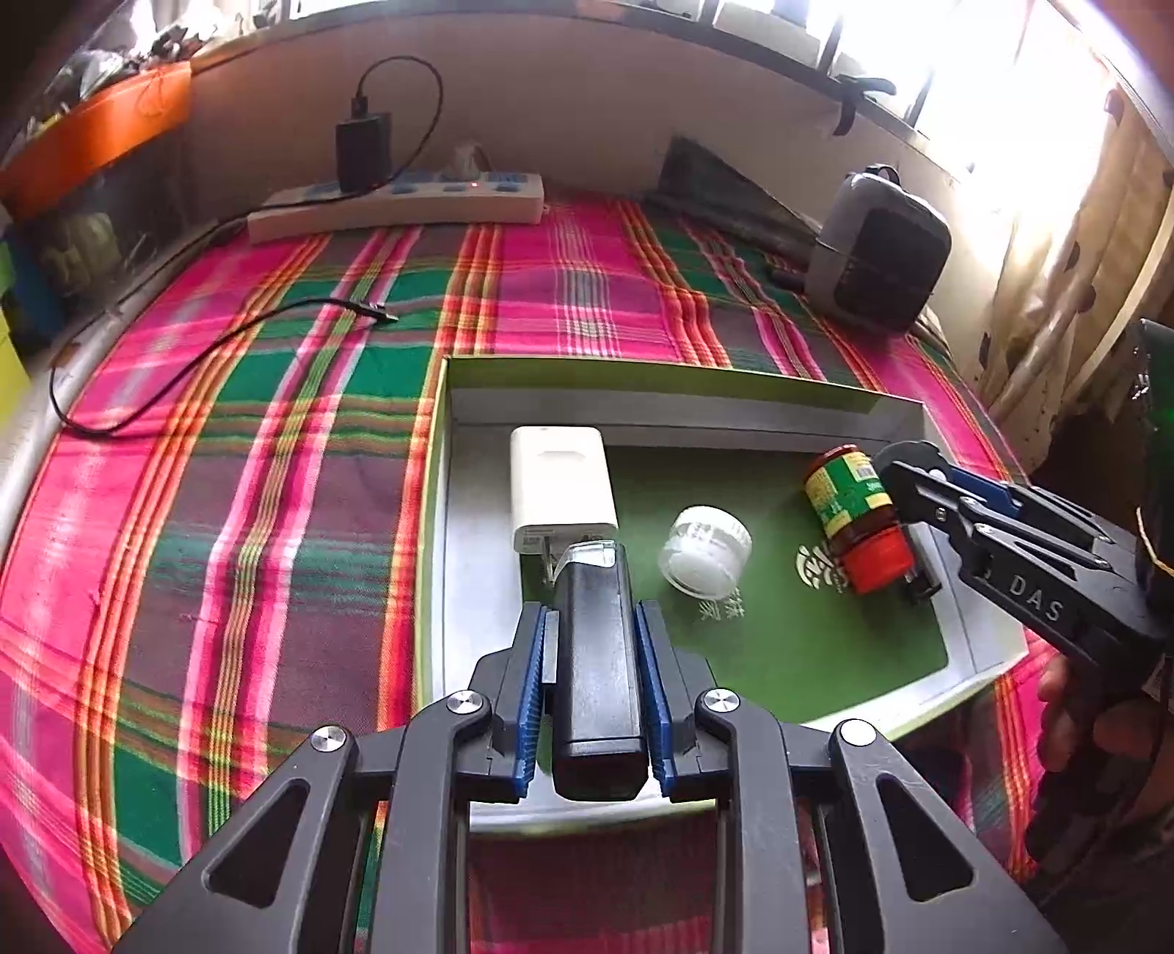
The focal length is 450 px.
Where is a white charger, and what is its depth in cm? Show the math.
Location: (562, 478)
Edge pixels: (511, 493), (611, 490)
Size in pixels = √((611 − 511)² + (493 − 490)²) = 100 px
Real size ≈ 3.2 cm
Depth = focal length × real size ÷ size in pixels = 450 × 3.2 ÷ 100 = 14.4 cm
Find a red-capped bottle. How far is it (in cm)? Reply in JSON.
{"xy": [855, 518], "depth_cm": 15.2}
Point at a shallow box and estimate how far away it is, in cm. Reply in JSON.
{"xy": [734, 379], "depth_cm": 17.3}
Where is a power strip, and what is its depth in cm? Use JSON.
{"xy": [397, 206], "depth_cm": 27.5}
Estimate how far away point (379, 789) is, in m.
0.062
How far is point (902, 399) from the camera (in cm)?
19.1
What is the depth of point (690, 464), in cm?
18.4
